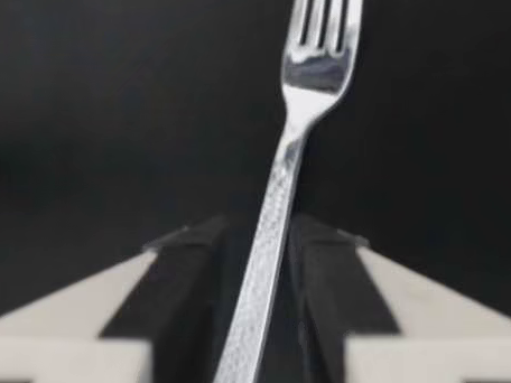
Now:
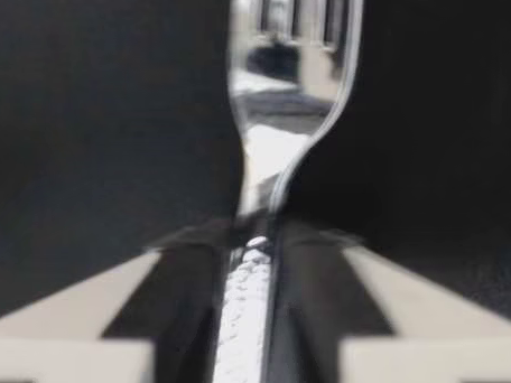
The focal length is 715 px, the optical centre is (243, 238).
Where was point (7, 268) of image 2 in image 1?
[89, 177]
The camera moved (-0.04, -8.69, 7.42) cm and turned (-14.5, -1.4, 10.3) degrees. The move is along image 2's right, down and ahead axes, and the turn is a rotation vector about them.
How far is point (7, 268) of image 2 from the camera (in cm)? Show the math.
Match in image 1: (89, 177)
Lens distortion: small
Corrected for the turn = (89, 177) rotated by (14.5, 1.4, -10.3) degrees = (74, 18)
Parallax in y = 18 − 268 = -250 px
Pixels from centre = 18 − 238 = -220 px
Depth = (focal length × move down − pixels from centre × move ahead) ÷ parallax = (715 × (-8.69) − (-220) × 7.42) ÷ (-250) = (-6213.35 − (-1632.4)) ÷ (-250) = -4580.95 ÷ (-250) = 18.3 cm
